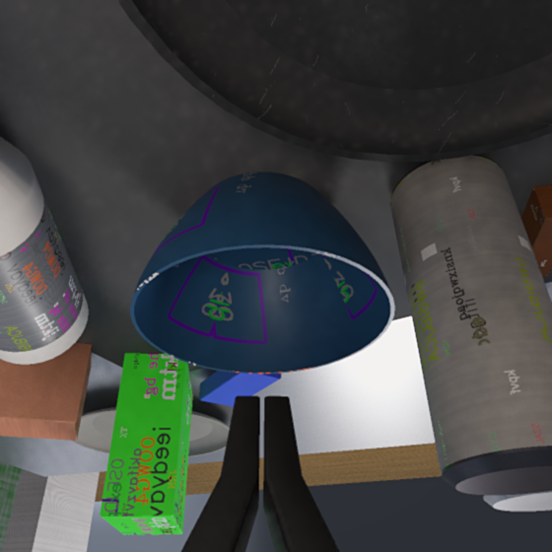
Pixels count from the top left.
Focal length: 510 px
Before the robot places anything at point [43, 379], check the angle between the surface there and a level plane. about 90 deg
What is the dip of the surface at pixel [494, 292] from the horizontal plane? about 90 deg
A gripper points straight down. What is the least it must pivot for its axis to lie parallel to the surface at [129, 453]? about 0 deg
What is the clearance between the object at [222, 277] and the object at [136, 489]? about 4.5 inches
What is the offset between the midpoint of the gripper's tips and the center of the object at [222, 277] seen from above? about 3.0 inches
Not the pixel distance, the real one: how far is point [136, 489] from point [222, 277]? about 6.5 inches
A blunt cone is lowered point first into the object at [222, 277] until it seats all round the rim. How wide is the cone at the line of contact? about 4.4 inches
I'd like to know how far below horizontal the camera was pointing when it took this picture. about 34 deg
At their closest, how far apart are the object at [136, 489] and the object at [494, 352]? about 8.2 inches
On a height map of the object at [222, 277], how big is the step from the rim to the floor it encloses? about 2.1 inches
